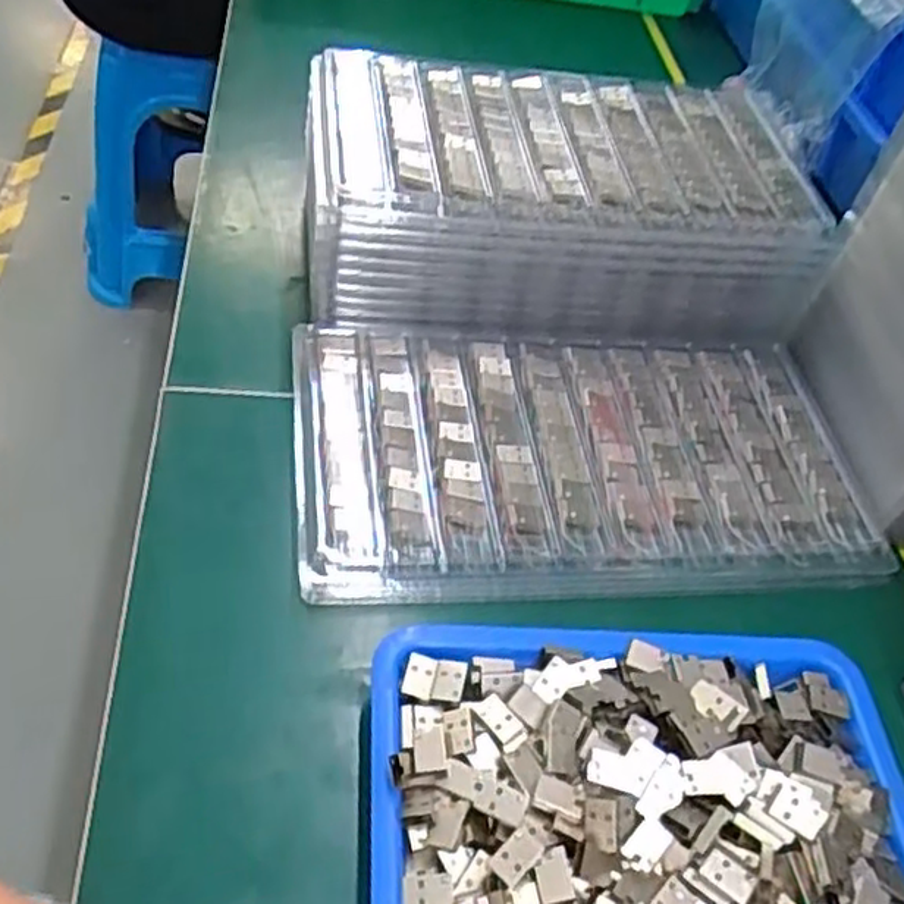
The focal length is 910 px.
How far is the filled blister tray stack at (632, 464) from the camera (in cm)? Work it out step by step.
Endpoints: (294, 468), (844, 468)
Actual span ≈ 28.4 cm
Apparent span = 844 - 294 = 550 px
Distance from the camera = focal length * actual span / apparent span = 910 * 28.4 / 550 = 47.0 cm
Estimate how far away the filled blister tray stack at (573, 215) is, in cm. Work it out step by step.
Endpoints: (307, 205), (842, 235)
Actual span ≈ 32.5 cm
Apparent span = sqrt((842 - 307)^2 + (235 - 205)^2) = 536 px
Distance from the camera = focal length * actual span / apparent span = 910 * 32.5 / 536 = 55.2 cm
